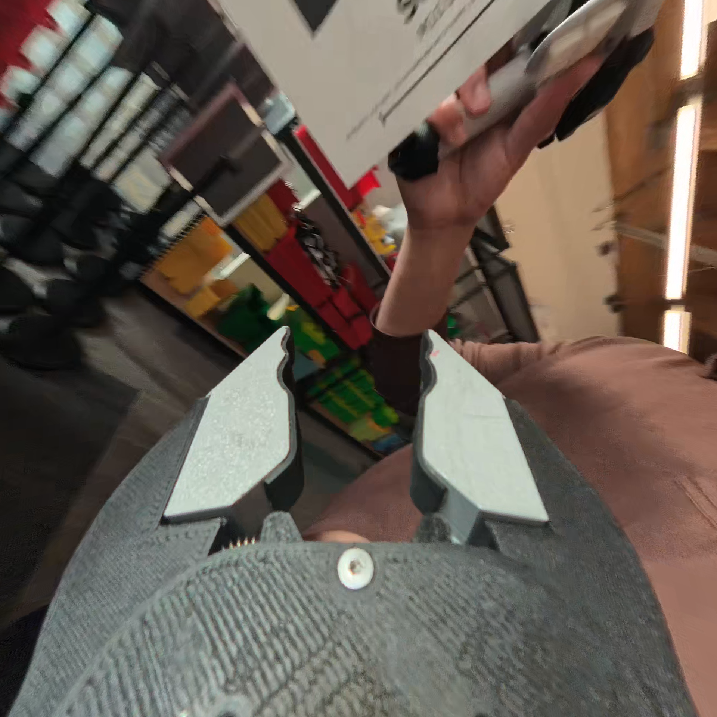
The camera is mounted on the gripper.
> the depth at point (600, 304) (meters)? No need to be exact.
~3.13 meters
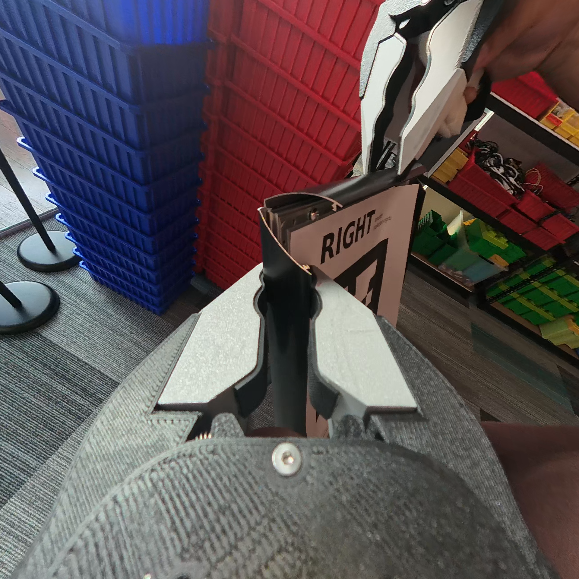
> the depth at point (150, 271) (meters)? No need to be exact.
~0.90 meters
